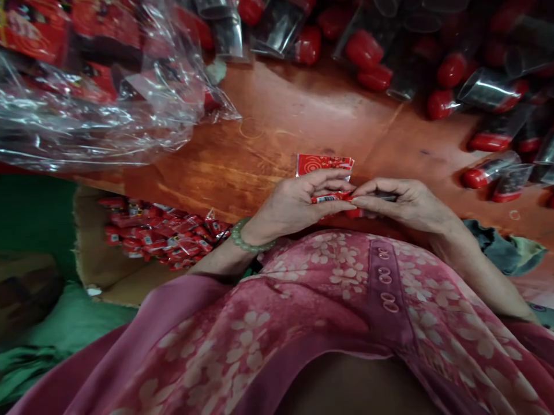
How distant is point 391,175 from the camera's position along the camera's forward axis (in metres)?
0.232

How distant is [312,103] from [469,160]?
0.234m

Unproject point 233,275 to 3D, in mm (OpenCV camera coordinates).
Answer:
(-55, 124, 273)

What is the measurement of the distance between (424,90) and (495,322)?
316 millimetres

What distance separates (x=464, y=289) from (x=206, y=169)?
1.217 ft

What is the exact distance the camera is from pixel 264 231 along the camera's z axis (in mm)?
196

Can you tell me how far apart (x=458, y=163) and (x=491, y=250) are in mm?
184

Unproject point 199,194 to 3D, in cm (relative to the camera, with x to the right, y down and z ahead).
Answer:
(-10.6, -2.4, 30.4)

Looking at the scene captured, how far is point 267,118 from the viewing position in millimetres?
240

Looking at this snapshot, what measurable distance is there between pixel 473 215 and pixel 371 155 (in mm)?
208

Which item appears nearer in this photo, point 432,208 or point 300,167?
point 432,208

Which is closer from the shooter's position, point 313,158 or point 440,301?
point 440,301

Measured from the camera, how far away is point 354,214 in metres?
0.211

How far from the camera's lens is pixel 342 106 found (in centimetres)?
21.3

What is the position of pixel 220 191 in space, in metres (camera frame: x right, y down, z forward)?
(-0.076, -0.030, 0.295)

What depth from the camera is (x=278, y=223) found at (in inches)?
7.40

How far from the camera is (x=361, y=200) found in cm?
18.8

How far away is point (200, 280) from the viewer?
22.5 centimetres

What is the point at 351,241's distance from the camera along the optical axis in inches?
8.69

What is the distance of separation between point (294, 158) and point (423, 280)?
244 mm
